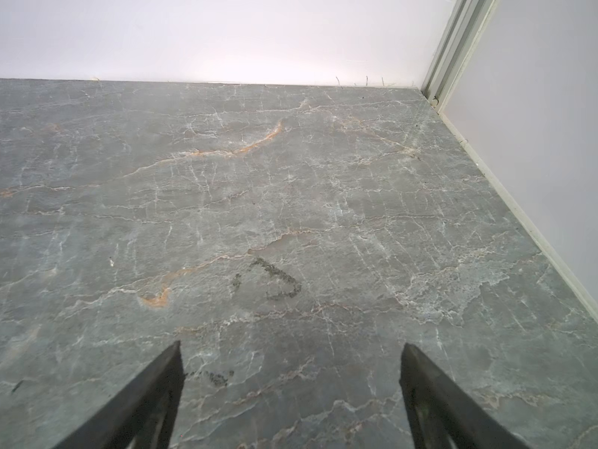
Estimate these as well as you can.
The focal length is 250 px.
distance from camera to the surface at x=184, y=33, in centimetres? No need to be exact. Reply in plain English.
Looking through the camera, the surface at x=184, y=33 is about 34 cm away.
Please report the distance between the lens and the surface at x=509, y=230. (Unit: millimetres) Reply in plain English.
The camera is separated from the surface at x=509, y=230 by 234 mm.
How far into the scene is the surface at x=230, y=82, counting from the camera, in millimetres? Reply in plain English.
The distance between the lens and the surface at x=230, y=82 is 383 mm.
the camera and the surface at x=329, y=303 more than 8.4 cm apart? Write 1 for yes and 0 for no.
1
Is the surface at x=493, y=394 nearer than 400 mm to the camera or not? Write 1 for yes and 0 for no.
1
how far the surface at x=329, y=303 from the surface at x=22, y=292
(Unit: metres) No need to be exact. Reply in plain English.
The Euclidean distance from the surface at x=329, y=303 to the surface at x=22, y=292 measures 0.21 m.
